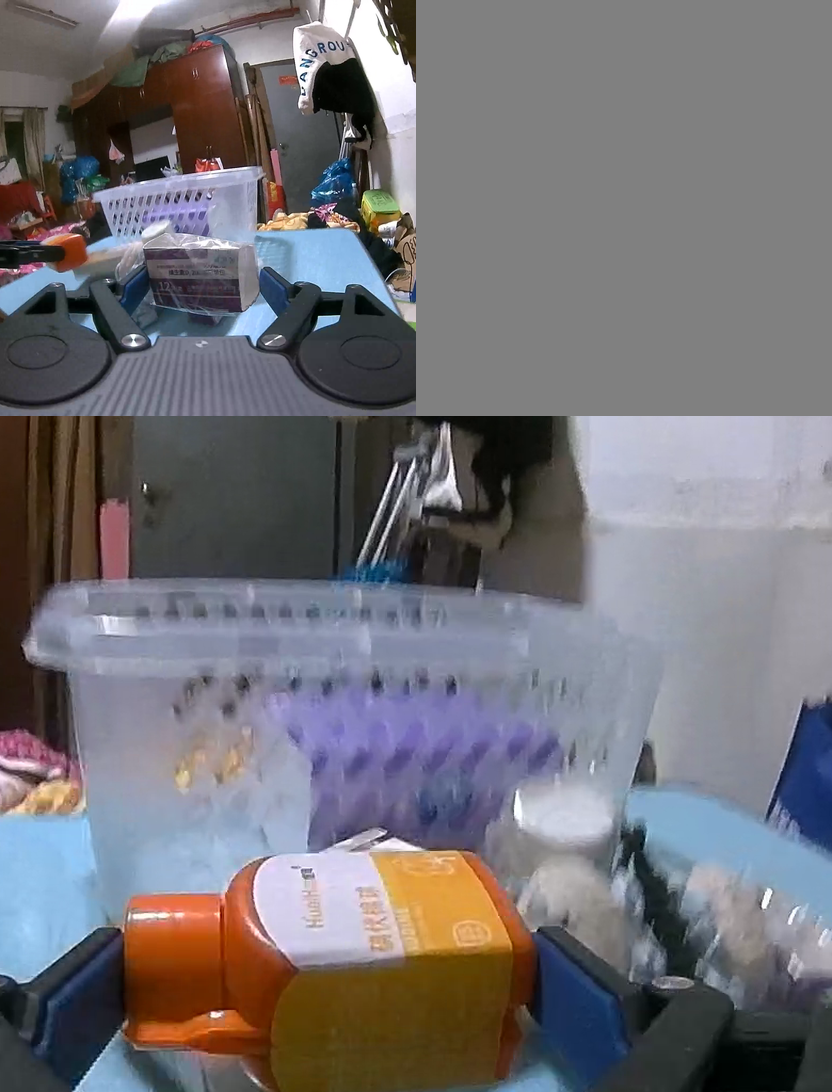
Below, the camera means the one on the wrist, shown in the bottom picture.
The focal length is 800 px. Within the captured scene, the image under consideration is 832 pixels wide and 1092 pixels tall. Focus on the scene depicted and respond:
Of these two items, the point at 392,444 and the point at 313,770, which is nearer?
the point at 313,770

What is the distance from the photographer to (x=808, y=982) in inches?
9.45

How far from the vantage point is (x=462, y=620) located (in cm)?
48.5

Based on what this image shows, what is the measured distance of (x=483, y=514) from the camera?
1569mm

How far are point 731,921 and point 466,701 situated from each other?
134 mm

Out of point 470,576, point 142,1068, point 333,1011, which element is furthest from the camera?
point 470,576

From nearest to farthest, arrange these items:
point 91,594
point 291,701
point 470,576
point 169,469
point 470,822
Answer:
point 291,701 < point 470,822 < point 91,594 < point 470,576 < point 169,469

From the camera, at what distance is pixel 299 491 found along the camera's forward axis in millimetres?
2735

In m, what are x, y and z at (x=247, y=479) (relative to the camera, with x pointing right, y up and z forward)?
(-0.578, 0.968, 2.637)

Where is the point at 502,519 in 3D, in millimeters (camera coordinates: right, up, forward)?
(186, 482, 1594)

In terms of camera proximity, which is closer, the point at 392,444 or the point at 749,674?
the point at 749,674

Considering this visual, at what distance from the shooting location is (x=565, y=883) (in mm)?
251

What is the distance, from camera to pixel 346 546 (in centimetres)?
284.5

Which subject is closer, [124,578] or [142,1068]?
[142,1068]

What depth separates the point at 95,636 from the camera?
9.76 inches

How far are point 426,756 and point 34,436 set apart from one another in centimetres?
231.3

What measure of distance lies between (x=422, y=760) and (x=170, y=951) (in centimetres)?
19.0

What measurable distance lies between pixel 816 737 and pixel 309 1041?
32.52 inches

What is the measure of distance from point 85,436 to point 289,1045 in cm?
278.8

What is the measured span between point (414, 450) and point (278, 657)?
5.846 ft

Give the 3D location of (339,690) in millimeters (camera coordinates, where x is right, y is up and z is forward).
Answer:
(-28, 23, 292)

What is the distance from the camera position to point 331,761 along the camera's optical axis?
305 millimetres

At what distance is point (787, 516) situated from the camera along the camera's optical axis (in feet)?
3.186
